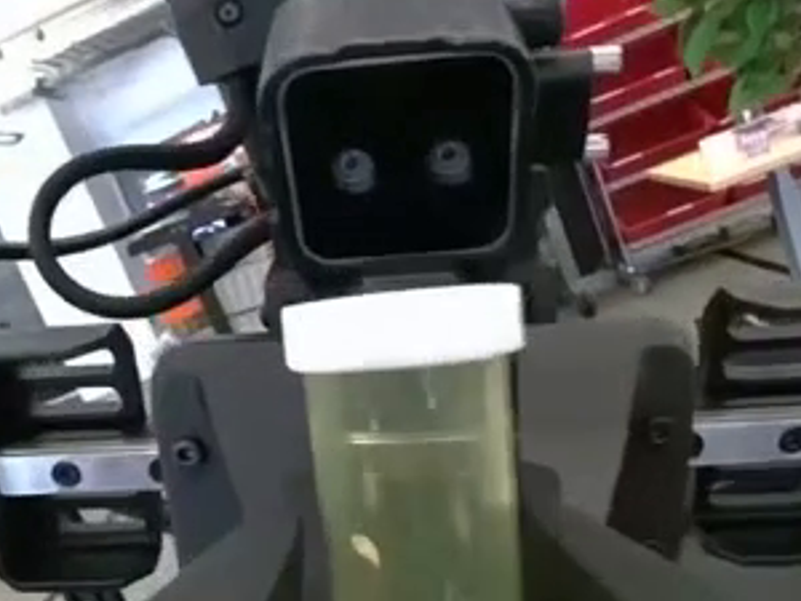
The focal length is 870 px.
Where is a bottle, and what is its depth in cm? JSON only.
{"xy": [401, 353], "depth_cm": 8.5}
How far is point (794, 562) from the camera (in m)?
0.179
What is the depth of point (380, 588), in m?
0.093
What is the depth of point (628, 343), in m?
0.147
